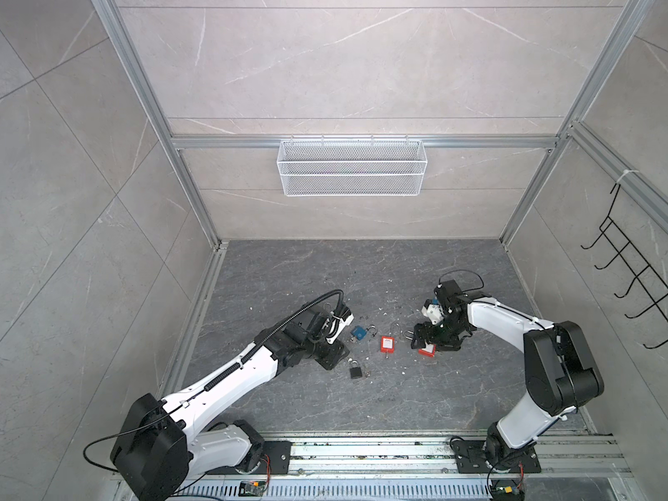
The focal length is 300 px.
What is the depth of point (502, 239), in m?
1.257
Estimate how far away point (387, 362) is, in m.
0.910
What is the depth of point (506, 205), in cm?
116.9
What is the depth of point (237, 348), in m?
0.942
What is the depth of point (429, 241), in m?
1.229
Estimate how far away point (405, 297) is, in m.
1.060
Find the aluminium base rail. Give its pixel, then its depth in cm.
(406, 466), 74.5 cm
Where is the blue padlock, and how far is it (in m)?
(359, 332), 0.971 m
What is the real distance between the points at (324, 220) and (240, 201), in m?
0.321
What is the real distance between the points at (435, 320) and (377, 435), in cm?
34.5
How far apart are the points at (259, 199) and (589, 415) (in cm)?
123.8
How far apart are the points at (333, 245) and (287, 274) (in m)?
0.227
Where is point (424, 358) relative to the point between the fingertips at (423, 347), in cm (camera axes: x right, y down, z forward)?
0.4, 3.3, 0.3
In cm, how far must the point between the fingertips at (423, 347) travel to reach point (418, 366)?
5.7
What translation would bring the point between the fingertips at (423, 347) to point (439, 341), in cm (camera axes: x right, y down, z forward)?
2.1, -4.2, -9.3
